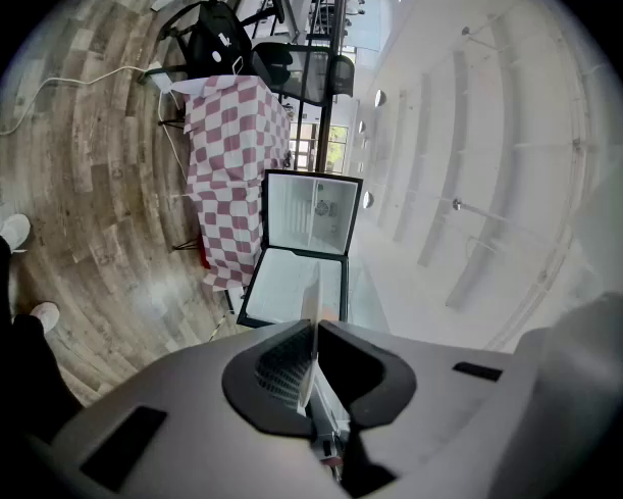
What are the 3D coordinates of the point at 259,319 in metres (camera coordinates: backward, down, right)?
(-0.596, 0.295, -0.218)

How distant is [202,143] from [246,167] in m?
0.278

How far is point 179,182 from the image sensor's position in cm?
89.7

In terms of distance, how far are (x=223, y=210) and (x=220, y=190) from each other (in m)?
0.098

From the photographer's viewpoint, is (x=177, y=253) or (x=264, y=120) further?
(x=177, y=253)

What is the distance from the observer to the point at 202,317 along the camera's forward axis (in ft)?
4.464

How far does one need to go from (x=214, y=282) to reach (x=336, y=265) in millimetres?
732

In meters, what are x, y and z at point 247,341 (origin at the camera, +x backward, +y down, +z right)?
(-0.072, 0.049, -0.034)

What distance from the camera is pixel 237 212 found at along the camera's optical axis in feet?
2.186

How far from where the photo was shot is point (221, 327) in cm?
175.7

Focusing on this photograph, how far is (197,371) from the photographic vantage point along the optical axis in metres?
0.044

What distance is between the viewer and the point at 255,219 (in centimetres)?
72.0

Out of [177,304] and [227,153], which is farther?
[177,304]

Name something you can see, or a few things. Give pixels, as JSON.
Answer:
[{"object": "plate", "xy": [312, 298]}]

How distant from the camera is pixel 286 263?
29.80 inches

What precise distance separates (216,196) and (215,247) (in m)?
0.284

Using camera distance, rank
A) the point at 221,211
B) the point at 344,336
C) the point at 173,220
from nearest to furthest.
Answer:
1. the point at 344,336
2. the point at 221,211
3. the point at 173,220

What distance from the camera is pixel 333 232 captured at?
981 mm
